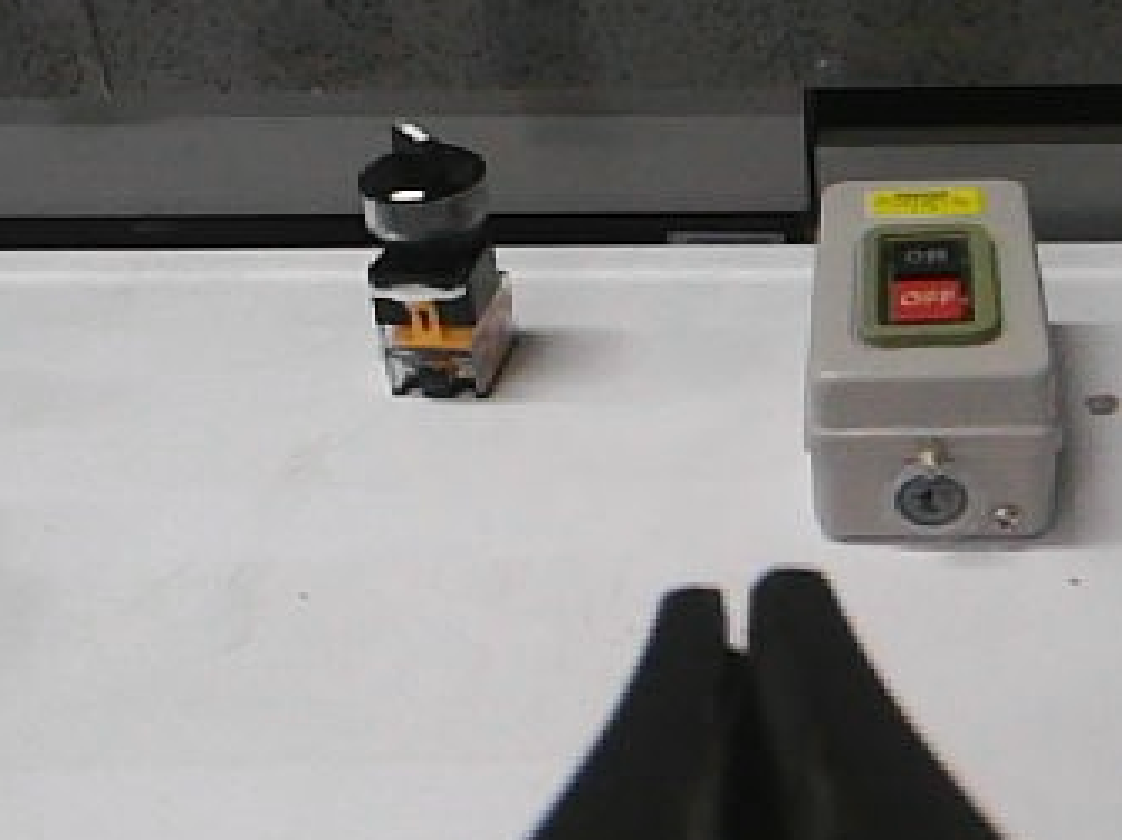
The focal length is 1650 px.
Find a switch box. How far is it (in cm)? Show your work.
Position in the image: (936, 359)
Edges: (808, 359), (1060, 359)
Size in pixels = 1060 - 808 = 252 px
True size ≈ 5.7 cm
Distance = focal length × true size / size in pixels = 1650 × 5.7 / 252 = 37.3 cm
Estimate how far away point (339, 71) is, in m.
0.511
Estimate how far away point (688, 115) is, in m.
0.526
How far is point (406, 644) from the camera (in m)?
0.378
